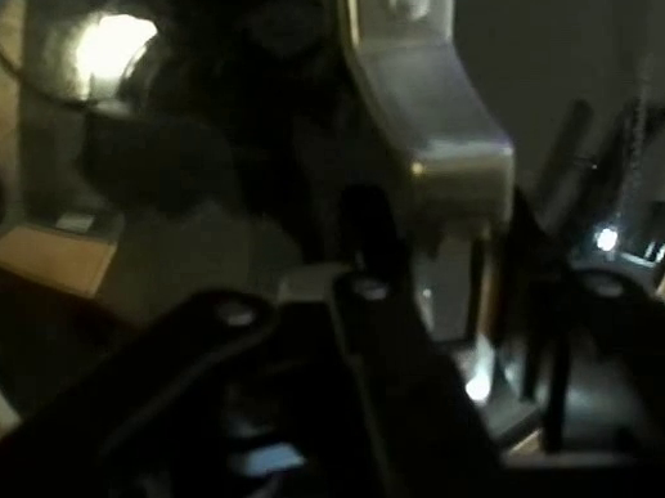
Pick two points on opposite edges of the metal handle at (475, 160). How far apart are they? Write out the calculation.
Real size ≈ 1.7 cm
Edges: (408, 180), (514, 149)
Size in pixels = √((514 − 408)² + (180 − 149)²) = 110 px
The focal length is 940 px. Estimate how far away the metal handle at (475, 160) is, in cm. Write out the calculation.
Distance from the camera = focal length × real size ÷ size in pixels = 940 × 1.7 ÷ 110 = 14.5 cm
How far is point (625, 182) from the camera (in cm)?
20.3
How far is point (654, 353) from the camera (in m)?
0.105
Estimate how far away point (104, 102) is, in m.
0.179
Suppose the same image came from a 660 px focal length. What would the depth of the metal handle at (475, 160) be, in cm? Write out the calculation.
Distance from the camera = focal length × real size ÷ size in pixels = 660 × 1.7 ÷ 110 = 10.2 cm
